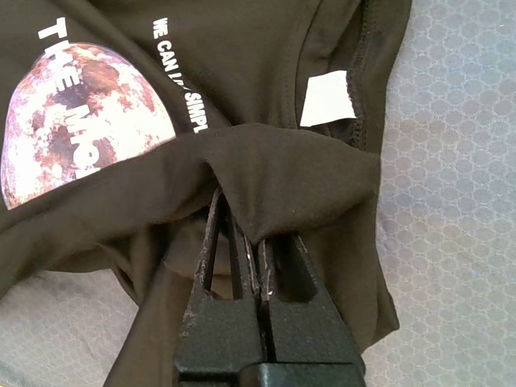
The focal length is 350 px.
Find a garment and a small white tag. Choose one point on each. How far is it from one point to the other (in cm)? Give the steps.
Garment: pixel (31, 90), depth: about 22.8 cm
Small white tag: pixel (328, 106), depth: about 16.9 cm
Offset across the image: about 17.9 cm
Depth offset = 22.8 - 16.9 = 5.9 cm
Total distance = sqrt(offset across the image^2 + depth offset^2) = sqrt(17.9^2 + 5.9^2) = 18.8 cm
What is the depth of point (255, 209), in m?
0.112
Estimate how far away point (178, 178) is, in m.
0.146
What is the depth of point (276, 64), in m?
0.178
